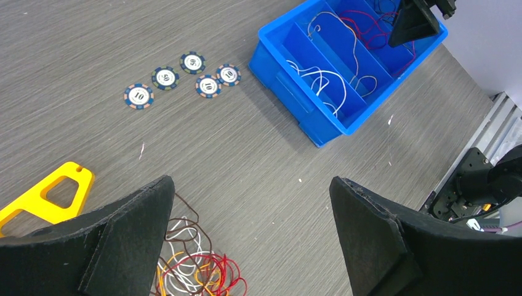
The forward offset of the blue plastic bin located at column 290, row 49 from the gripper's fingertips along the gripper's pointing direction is 0.358m.
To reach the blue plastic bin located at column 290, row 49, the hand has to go right.
